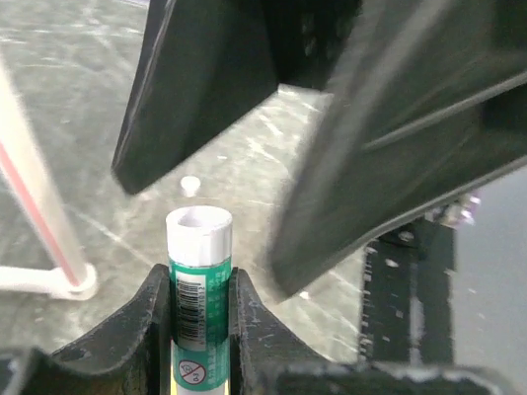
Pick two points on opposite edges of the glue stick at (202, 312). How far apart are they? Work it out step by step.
True span ≈ 1.3 cm
Opposite edges: (172, 312), (227, 312)
Span in pixels = 227 - 172 = 55 px
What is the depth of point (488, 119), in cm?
10.9
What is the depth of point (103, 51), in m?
0.653
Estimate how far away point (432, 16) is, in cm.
7.8
